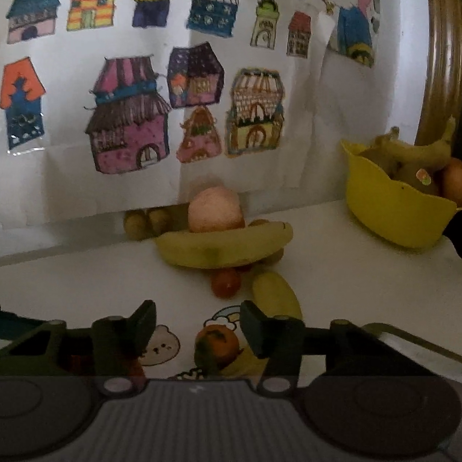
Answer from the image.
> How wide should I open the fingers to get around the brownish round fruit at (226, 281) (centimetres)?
2.5 cm
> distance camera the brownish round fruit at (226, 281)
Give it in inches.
8.9 in
